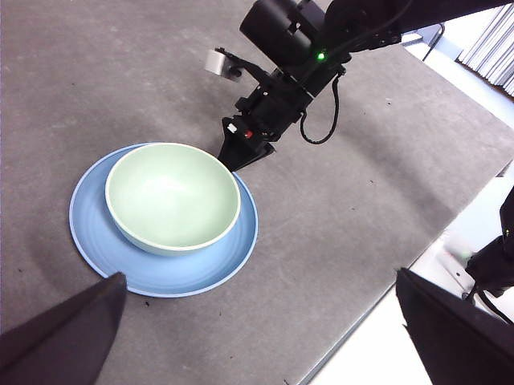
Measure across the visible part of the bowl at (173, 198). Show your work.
Real size ≈ 14.0 cm
Edge pixels: (113, 217), (233, 177)
Size in pixels = sqrt((233 - 113)^2 + (217 - 177)^2) = 126 px
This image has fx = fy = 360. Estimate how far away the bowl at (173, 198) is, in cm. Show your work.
Distance from the camera = focal length * real size / size in pixels = 360 * 14.0 / 126 = 40.0 cm
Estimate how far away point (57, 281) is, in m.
0.353
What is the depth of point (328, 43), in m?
0.375
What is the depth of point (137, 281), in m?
0.365
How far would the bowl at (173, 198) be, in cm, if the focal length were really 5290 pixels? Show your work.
Distance from the camera = focal length * real size / size in pixels = 5290 * 14.0 / 126 = 587.8 cm
